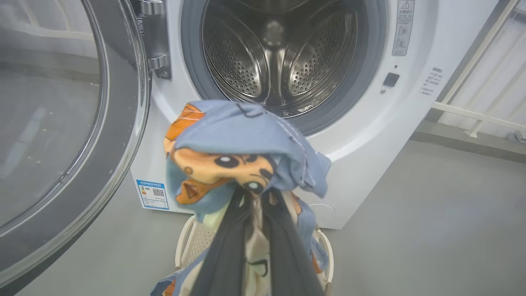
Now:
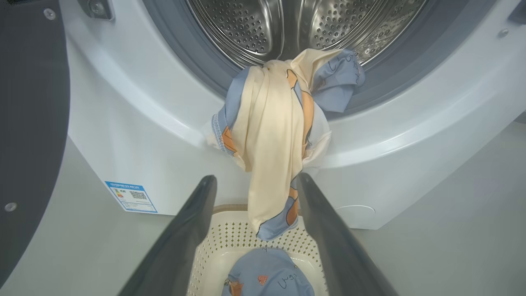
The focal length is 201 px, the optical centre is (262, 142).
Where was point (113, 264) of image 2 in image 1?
[130, 250]
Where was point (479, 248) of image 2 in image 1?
[428, 250]
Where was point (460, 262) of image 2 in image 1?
[411, 260]
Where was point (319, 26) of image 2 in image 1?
[295, 78]
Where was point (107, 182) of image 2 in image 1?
[137, 181]
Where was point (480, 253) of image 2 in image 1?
[428, 254]
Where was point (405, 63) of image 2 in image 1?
[333, 106]
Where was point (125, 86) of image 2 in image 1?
[171, 113]
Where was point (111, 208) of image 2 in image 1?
[130, 207]
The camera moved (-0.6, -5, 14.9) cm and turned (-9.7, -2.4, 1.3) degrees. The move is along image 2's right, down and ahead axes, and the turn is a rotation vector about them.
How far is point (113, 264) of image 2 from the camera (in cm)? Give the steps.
In image 1: (130, 250)
Lens distortion: too large to triangulate
Estimated depth ~ 36.2 cm
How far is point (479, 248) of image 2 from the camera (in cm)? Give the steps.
In image 1: (428, 250)
Lens distortion: too large to triangulate
Estimated depth ~ 46.9 cm
